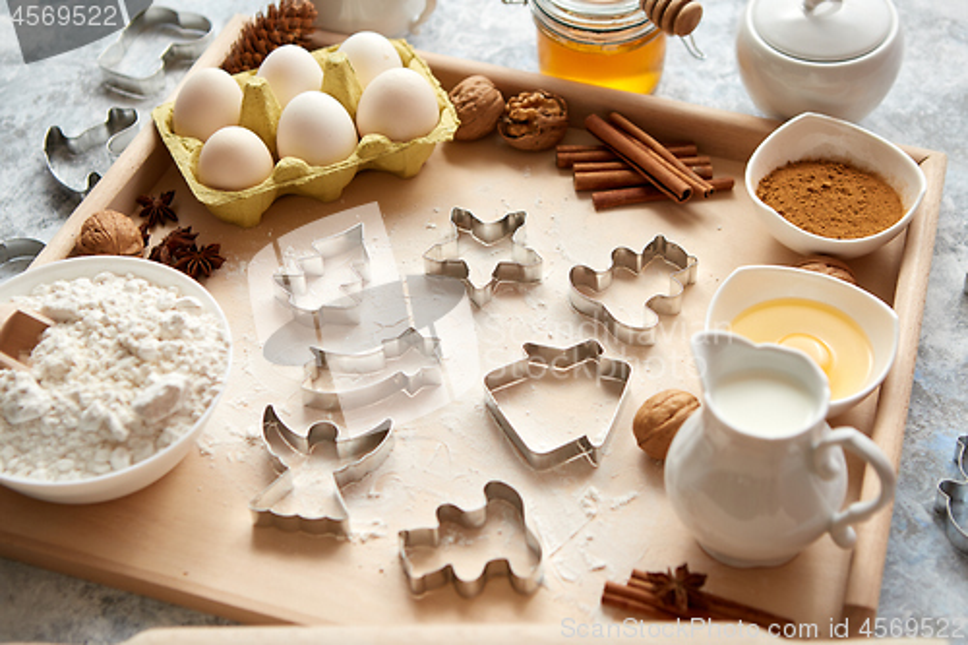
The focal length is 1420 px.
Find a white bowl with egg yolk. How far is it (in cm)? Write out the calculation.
Location: (825, 307)
Endpoints: (725, 281), (895, 355)
Size in the image = √((895 − 725)² + (355 − 281)²) = 185 px
True size ≈ 9.1 cm
Distance from the camera = focal length × true size ÷ size in the image = 1420 × 9.1 ÷ 185 = 69.8 cm
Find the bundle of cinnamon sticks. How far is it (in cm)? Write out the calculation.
Location: (637, 167)
Endpoints: (558, 152), (732, 184)
Size in the image = √((732 − 558)² + (184 − 152)²) = 177 px
True size ≈ 10.0 cm
Distance from the camera = focal length × true size ÷ size in the image = 1420 × 10.0 ÷ 177 = 80.2 cm
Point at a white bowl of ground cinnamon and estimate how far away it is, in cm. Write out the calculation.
Location: (833, 186)
Endpoints: (746, 171), (920, 202)
Size in the image = √((920 − 746)² + (202 − 171)²) = 177 px
True size ≈ 9.4 cm
Distance from the camera = focal length × true size ÷ size in the image = 1420 × 9.4 ÷ 177 = 75.4 cm
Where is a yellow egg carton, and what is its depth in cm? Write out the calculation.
Location: (295, 167)
Endpoints: (182, 171), (453, 109)
Size in the image = √((453 − 182)² + (171 − 109)²) = 278 px
True size ≈ 15.2 cm
Distance from the camera = focal length × true size ÷ size in the image = 1420 × 15.2 ÷ 278 = 77.6 cm
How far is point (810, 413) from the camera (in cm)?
59.4
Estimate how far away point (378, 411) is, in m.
0.709
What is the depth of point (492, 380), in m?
0.713
